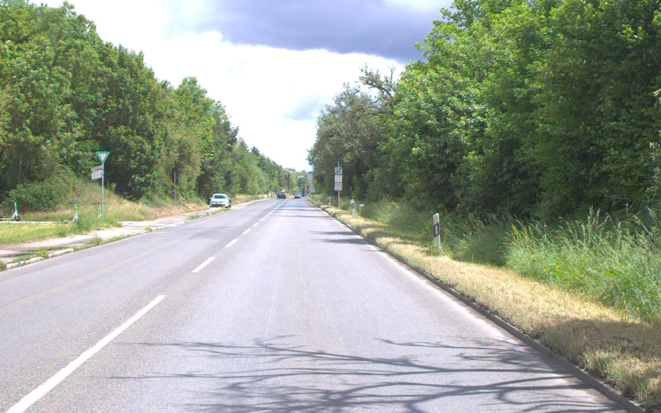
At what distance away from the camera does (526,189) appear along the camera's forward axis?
1513 inches

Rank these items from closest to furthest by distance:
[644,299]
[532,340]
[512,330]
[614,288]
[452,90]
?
[532,340], [512,330], [644,299], [614,288], [452,90]

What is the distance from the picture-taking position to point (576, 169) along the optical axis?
33.1m

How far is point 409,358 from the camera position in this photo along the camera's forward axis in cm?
1311

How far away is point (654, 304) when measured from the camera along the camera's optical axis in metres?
16.9

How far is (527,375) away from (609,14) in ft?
60.5

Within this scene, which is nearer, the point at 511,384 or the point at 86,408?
the point at 86,408

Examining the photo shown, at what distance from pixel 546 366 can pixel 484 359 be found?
2.10 feet

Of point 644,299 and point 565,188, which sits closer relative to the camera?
point 644,299

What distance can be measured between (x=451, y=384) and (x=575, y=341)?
6.62 feet

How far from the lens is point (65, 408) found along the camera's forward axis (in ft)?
32.3

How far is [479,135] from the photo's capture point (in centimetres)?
4109

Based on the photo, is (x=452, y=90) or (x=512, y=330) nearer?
(x=512, y=330)

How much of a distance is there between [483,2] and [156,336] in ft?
134

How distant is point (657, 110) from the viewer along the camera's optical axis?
2749 centimetres

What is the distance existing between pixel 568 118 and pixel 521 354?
61.2 ft

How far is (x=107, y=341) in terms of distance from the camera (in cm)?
1427

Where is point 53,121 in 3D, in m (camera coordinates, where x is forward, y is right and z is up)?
(78.87, -15.60, 4.76)

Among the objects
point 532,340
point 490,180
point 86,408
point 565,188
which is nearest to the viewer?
point 86,408

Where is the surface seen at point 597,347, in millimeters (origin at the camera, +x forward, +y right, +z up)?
(12309, 2330, -1223)

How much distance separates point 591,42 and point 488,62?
13674mm

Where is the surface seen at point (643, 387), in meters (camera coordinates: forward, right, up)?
(10.01, 2.22, -1.28)

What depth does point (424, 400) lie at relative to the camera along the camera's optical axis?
10435mm
